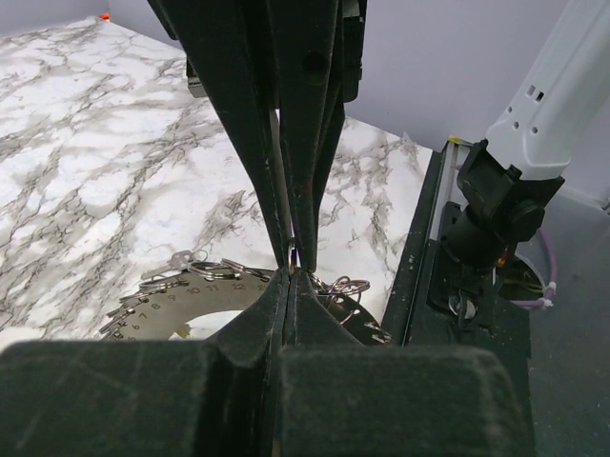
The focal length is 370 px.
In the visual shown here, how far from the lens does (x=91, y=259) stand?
1.135ft

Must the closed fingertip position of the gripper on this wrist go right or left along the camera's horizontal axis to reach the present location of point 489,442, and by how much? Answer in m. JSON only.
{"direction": "right", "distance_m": 0.021}

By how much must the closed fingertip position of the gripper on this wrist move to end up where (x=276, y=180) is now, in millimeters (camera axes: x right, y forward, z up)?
(-5, -15, 38)

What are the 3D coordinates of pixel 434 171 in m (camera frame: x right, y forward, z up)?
(0.204, 0.601, 0.099)

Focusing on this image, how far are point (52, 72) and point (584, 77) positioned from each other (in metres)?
0.668

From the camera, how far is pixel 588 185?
62.7 cm

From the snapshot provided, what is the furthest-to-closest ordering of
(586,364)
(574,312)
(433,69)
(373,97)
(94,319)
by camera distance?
(373,97)
(433,69)
(574,312)
(586,364)
(94,319)

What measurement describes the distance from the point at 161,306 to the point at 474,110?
0.639m

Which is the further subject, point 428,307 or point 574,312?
point 574,312

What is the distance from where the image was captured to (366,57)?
0.647 meters

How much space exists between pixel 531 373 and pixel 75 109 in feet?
2.080

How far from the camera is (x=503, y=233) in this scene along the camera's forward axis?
0.376 m

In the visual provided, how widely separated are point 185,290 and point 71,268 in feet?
0.760

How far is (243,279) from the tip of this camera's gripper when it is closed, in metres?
0.025

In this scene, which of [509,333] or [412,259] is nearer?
[509,333]

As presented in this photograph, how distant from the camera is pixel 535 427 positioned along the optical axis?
32.4 cm

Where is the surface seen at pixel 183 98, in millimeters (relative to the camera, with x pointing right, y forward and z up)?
(-196, 585, 212)

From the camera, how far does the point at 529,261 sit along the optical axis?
1.606ft

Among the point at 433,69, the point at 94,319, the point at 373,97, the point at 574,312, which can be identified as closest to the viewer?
the point at 94,319

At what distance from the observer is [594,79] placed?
278 mm

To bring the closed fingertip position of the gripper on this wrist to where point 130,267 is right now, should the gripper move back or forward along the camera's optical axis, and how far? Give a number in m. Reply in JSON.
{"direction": "forward", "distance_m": 0.201}

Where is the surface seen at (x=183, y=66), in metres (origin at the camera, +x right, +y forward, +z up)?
(-0.223, 0.666, 0.300)

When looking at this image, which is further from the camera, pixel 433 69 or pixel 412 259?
pixel 433 69

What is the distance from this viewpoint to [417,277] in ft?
1.404

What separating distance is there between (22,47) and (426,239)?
0.690m

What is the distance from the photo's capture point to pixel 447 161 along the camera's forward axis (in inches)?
24.83
